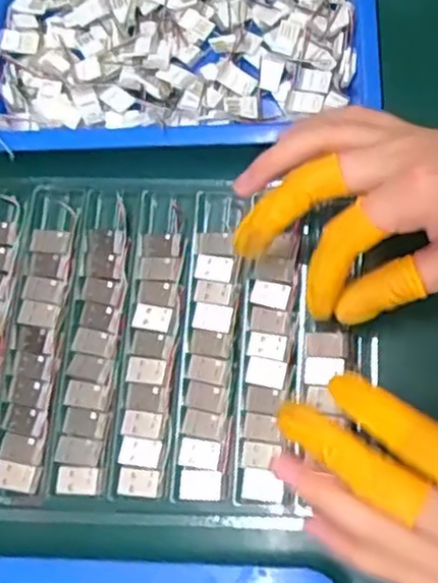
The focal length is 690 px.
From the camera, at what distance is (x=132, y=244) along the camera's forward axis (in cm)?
35.7

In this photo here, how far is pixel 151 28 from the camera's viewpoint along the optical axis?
377 mm

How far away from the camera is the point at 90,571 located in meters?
0.311

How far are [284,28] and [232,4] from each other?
0.035 metres

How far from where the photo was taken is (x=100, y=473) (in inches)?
13.19

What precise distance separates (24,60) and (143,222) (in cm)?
11.2

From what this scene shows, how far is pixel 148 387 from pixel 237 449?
0.051m

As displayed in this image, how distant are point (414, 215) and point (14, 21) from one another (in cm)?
25.2

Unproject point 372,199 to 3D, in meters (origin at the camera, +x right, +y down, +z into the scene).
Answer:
(0.062, -0.037, 0.274)

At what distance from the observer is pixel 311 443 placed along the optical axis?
285 millimetres

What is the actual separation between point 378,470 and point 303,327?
83 mm

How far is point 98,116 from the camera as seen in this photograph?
14.47 inches

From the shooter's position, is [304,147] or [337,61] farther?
[337,61]

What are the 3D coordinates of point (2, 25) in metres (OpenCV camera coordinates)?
(-0.118, -0.147, 0.388)

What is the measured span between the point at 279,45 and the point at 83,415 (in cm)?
21.3

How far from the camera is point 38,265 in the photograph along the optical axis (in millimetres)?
363

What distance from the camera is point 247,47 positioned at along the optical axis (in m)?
0.367

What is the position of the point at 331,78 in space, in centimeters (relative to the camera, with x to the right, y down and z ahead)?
(5.9, -11.3, 35.2)

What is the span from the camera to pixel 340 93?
353 millimetres

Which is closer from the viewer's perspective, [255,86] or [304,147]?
[304,147]
